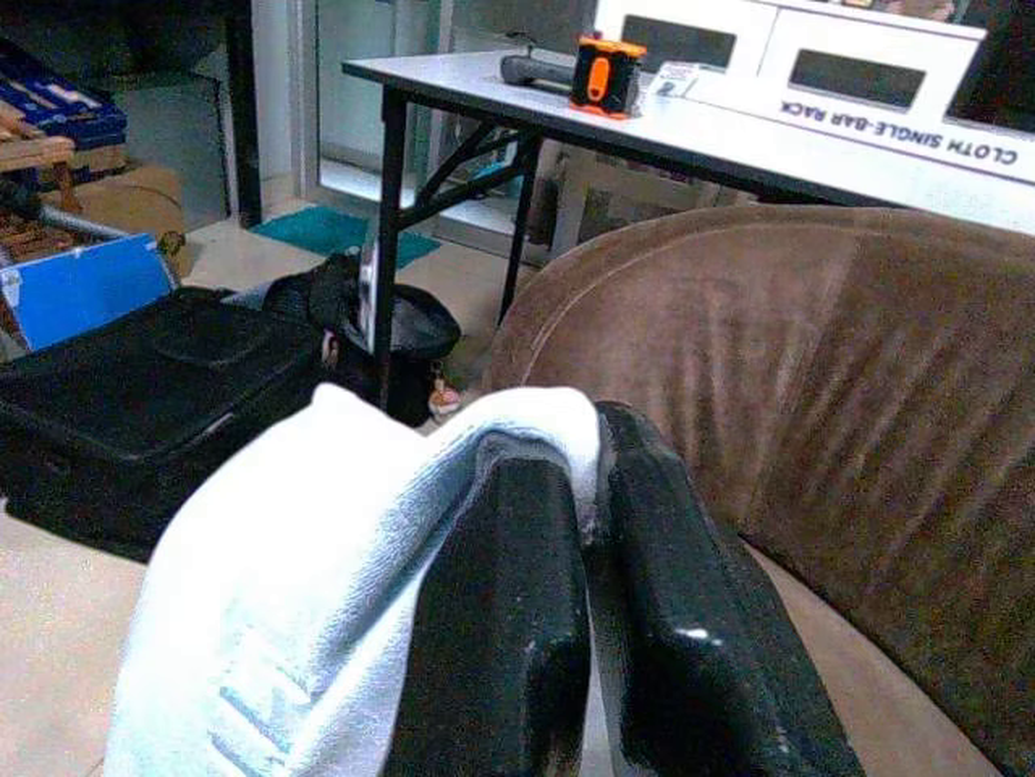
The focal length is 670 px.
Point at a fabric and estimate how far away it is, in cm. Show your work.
Pixel: (832, 360)
Edge pixels: (764, 550), (1000, 231)
Size in the image = sqrt((1000 - 764)^2 + (550 - 231)^2) = 397 px
Real size ≈ 39.1 cm
Distance from the camera = focal length * real size / size in the image = 670 * 39.1 / 397 = 66.0 cm
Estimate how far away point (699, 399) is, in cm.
69.4
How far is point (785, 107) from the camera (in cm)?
107.4
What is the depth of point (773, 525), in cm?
70.1
